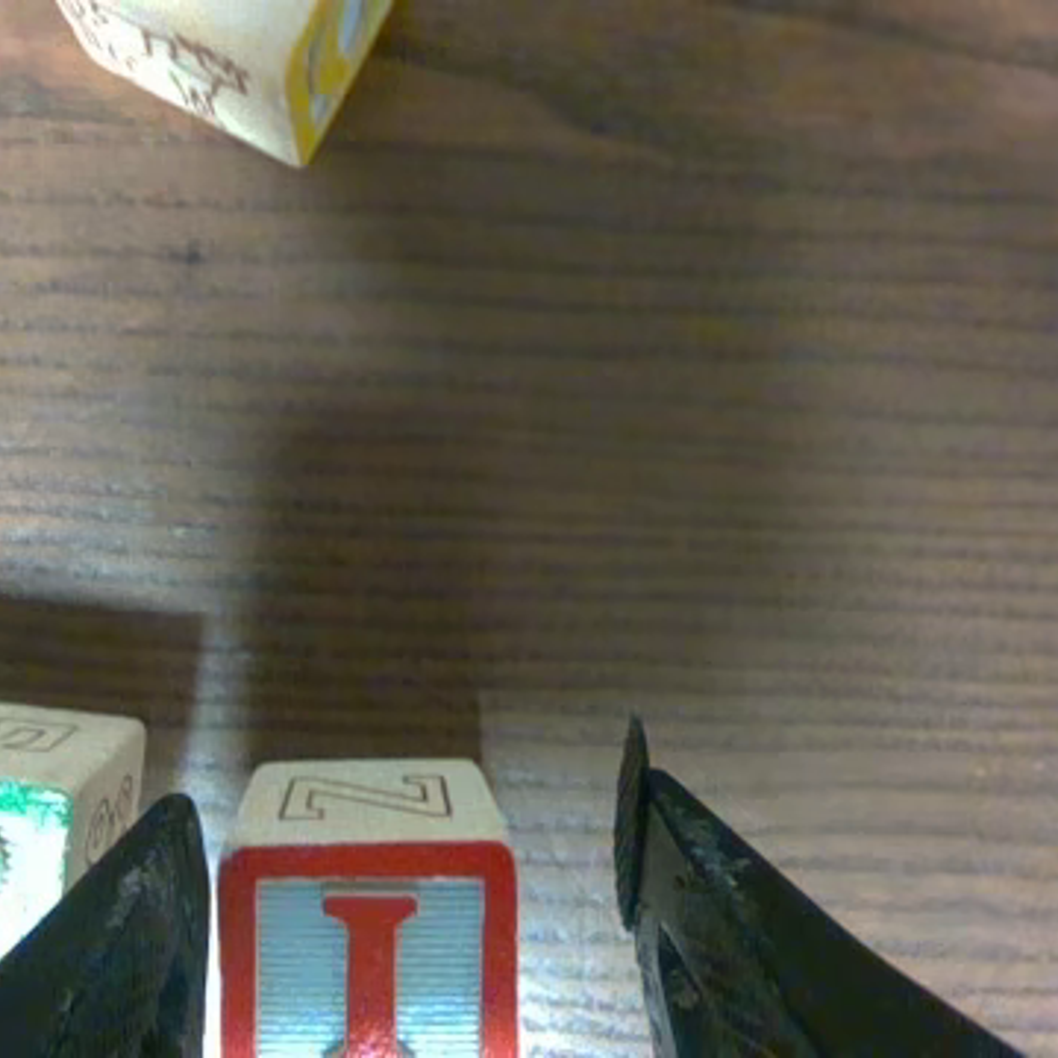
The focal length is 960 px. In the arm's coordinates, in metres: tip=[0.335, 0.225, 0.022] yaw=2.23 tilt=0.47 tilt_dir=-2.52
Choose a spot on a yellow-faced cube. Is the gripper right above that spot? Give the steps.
Yellow-faced cube: at (248, 63)
Where the gripper would land: (391, 874)
Gap right in the image ≈ -0.015 m
Gap up in the image ≈ 0.081 m
Image right, in the arm's axes = (cos(yaw), sin(yaw)) = (cos(2.23), sin(2.23)) = (-0.612, 0.790)
Image up, in the arm's axes = (-sin(yaw), cos(yaw)) = (-0.790, -0.612)
Move = gap right * image right + gap up * image up = -0.015 * (-0.612, 0.790) + 0.081 * (-0.790, -0.612) = (-0.055, -0.061) m
New position = tip + move = (0.335, 0.225) + (-0.055, -0.061) = (0.280, 0.164) m
Length of the move = sqrt((-0.055)^2 + (-0.061)^2) = 0.082 m
Lined up (within 0.02 m)? 0.082 >= 0.02, so no
